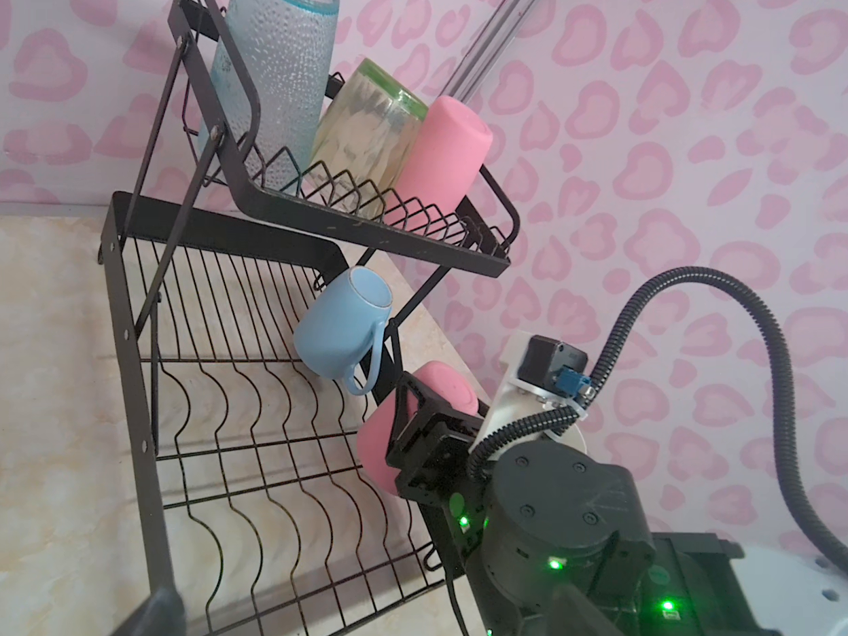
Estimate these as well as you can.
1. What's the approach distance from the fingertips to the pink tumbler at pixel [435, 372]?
0.302 meters.
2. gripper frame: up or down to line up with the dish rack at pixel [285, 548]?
Down.
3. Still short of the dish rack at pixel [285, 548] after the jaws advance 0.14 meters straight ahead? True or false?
True.
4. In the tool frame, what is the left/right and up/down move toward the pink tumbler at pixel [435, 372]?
0.066 meters to the right and 0.118 meters down.
